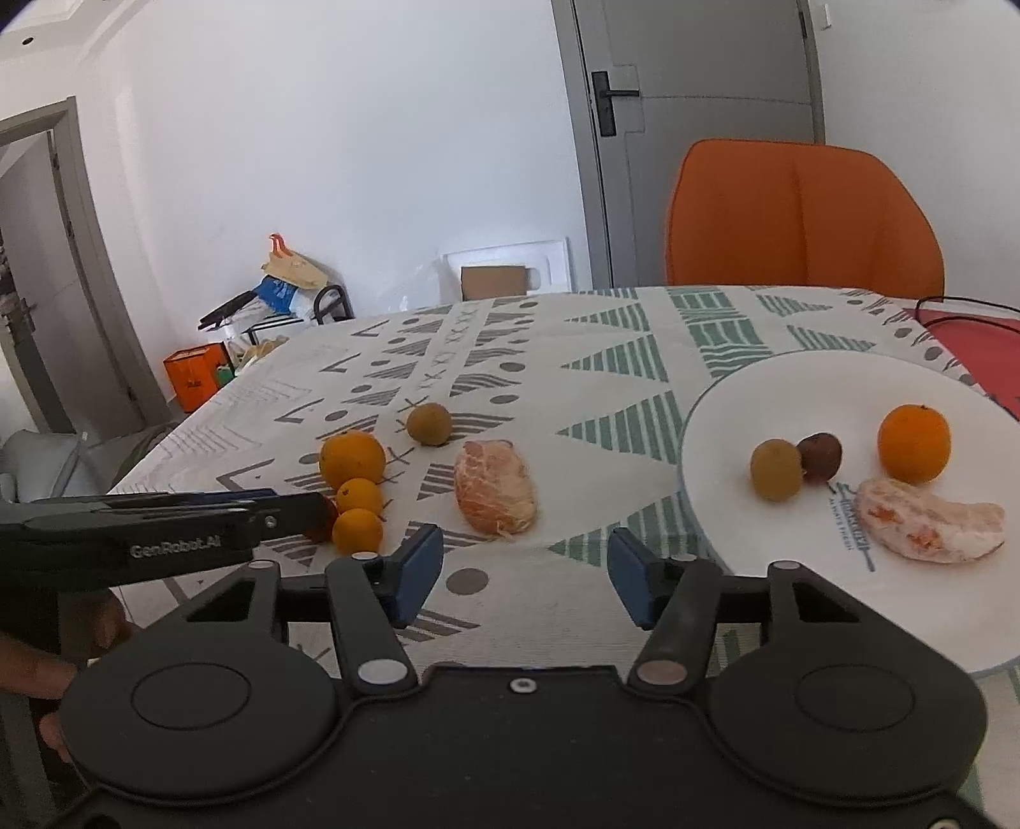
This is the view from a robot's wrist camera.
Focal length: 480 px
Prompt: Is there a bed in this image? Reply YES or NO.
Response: NO

Prompt: Locate any peeled citrus and estimate the distance from the camera (mm).
Response: column 495, row 495, 222 millimetres

